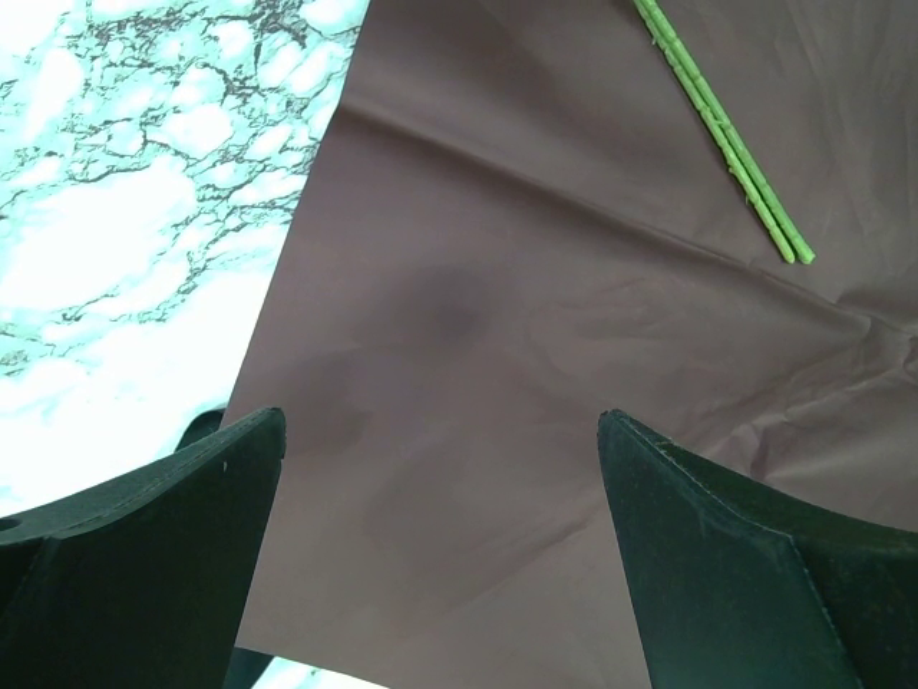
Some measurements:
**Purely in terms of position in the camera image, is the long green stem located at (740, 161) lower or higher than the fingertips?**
The long green stem located at (740, 161) is higher in the camera image.

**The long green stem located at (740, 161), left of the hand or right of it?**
I'm going with right.

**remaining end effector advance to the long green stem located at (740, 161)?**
0.190 meters or so.

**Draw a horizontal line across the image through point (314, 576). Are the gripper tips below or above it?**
The gripper tips appear above point (314, 576) in the image.

